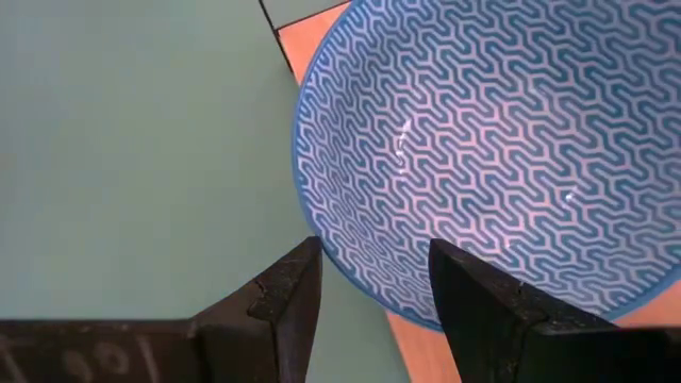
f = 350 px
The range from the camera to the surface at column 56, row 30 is 0.261 m.
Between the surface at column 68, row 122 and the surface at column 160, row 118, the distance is 0.069 m.
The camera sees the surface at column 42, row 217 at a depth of 0.249 m.
